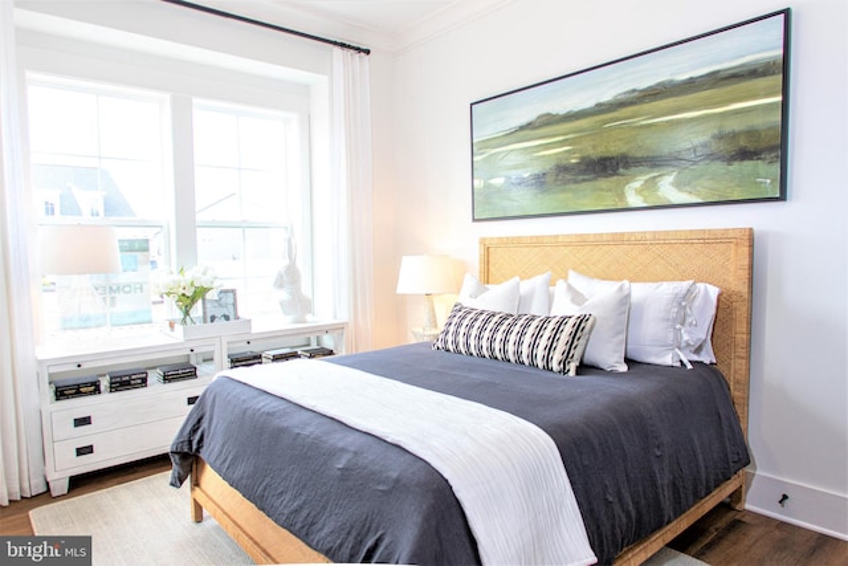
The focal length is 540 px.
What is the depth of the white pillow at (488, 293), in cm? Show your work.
Edge pixels: (461, 288), (519, 295)
True size: about 31.6 cm
Apparent size = sqrt((519 - 461)^2 + (295 - 288)^2) = 58 px
Depth = focal length * true size / apparent size = 540 * 31.6 / 58 = 294.2 cm
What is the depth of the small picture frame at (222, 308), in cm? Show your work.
Edge pixels: (202, 306), (237, 306)
True size: about 22.7 cm
Apparent size = 237 - 202 = 35 px
Depth = focal length * true size / apparent size = 540 * 22.7 / 35 = 350.2 cm
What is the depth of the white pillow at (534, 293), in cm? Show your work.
Edge pixels: (539, 274), (539, 315)
True size: about 21.7 cm
Apparent size = 315 - 274 = 41 px
Depth = focal length * true size / apparent size = 540 * 21.7 / 41 = 285.8 cm
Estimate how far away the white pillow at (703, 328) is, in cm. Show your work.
Edge pixels: (702, 282), (698, 362)
True size: about 35.9 cm
Apparent size = sqrt((702 - 698)^2 + (362 - 282)^2) = 80 px
Depth = focal length * true size / apparent size = 540 * 35.9 / 80 = 242.3 cm
